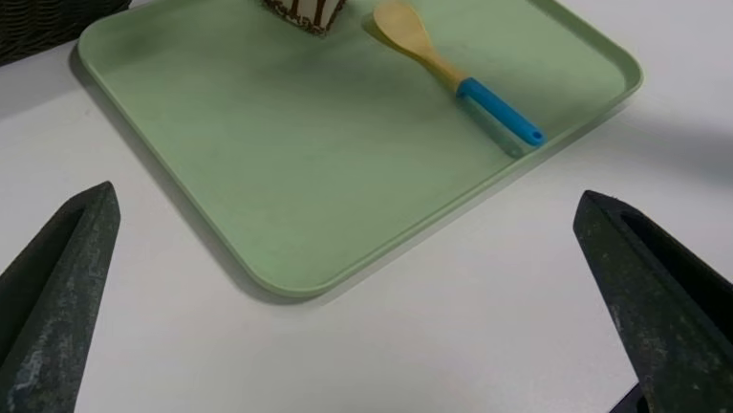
distance between the surface at (518, 278) and the surface at (633, 76) (cm): 23.8
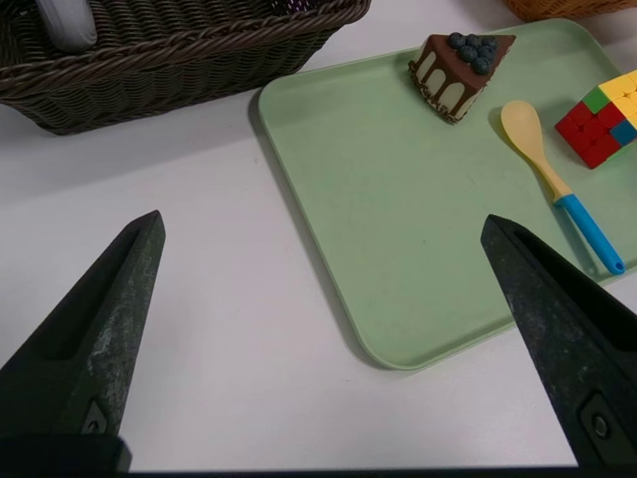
distance between the surface at (484, 263) and the surface at (474, 372) (cm): 8.8
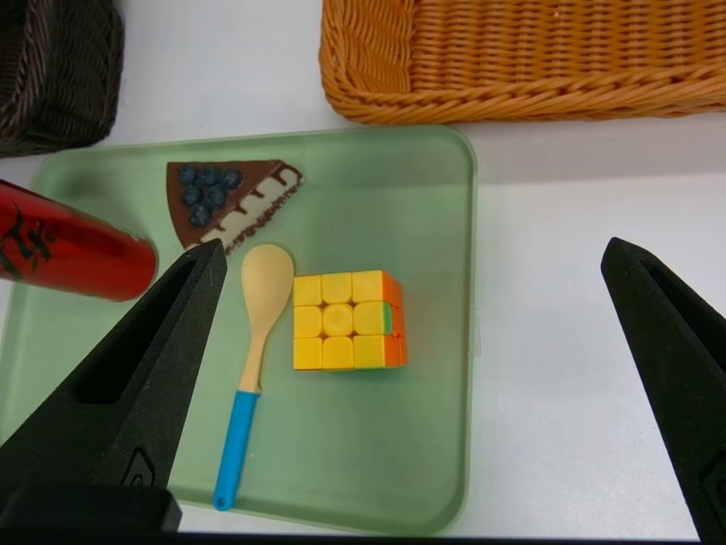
distance between the surface at (1, 26) and the surface at (553, 62) (cm): 51.5
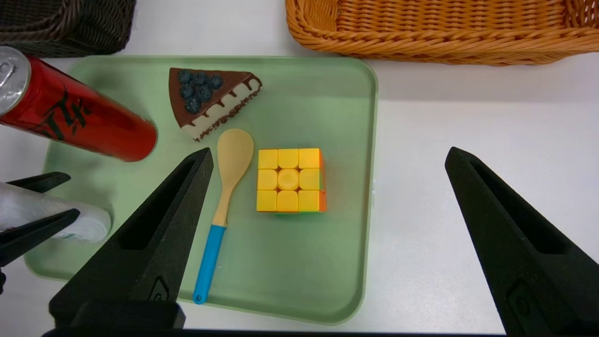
distance between the surface at (353, 223) and the surface at (186, 69) (cm): 22.9
